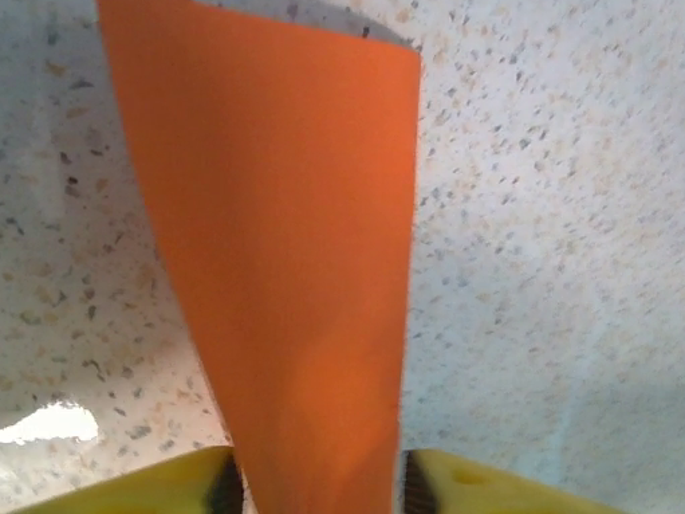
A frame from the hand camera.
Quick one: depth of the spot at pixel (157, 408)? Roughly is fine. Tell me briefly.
The depth is 12 cm.
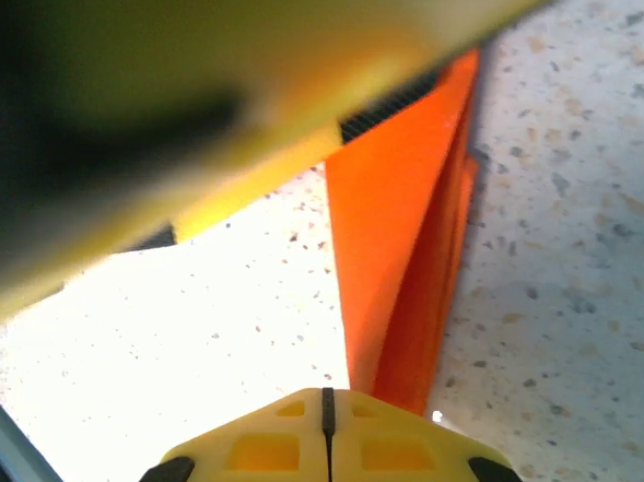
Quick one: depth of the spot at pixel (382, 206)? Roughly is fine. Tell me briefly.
The depth is 9 cm.
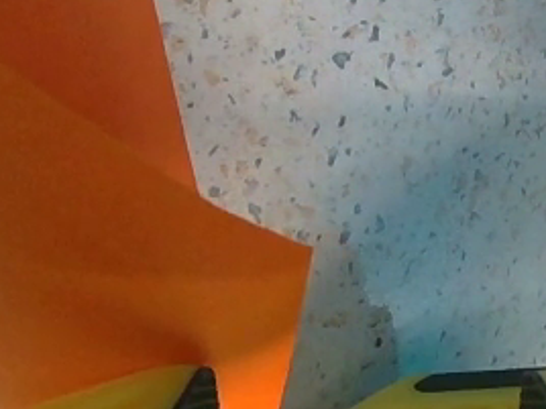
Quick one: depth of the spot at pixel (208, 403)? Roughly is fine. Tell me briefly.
The depth is 9 cm.
